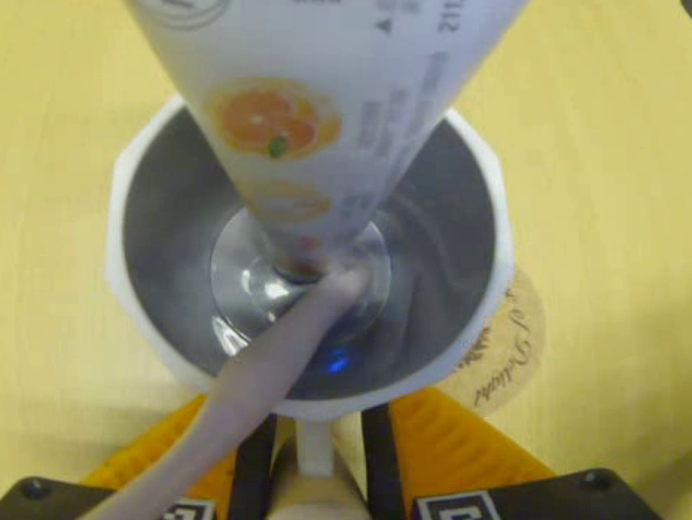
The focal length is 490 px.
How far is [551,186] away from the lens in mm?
260

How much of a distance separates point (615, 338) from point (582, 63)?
0.716ft

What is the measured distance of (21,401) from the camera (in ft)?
0.609

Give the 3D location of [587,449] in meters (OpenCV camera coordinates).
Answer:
(0.138, 0.131, 0.232)

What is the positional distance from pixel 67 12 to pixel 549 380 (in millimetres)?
383

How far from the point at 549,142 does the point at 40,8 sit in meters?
0.350

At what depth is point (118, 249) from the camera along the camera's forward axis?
10.0 cm

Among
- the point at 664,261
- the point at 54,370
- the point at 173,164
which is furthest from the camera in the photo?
the point at 664,261

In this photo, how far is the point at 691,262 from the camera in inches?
10.74

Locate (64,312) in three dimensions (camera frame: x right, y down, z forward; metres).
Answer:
(-0.133, 0.035, 0.200)

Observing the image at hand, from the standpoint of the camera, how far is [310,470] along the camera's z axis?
0.348 feet

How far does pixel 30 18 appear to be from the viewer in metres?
0.222

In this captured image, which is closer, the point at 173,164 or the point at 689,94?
the point at 173,164

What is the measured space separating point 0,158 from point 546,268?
1.012 feet

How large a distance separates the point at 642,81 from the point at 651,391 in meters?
0.261

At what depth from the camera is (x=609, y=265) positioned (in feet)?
0.844

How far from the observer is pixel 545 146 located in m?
0.265

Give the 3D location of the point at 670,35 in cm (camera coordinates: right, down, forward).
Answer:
(32.0, -21.9, 32.9)

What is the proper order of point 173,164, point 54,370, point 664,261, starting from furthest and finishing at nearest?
1. point 664,261
2. point 54,370
3. point 173,164

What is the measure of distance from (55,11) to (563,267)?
0.364 m

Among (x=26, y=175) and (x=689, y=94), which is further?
(x=689, y=94)

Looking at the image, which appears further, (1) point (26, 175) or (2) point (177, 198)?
(1) point (26, 175)

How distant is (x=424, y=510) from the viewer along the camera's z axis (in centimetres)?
8.2
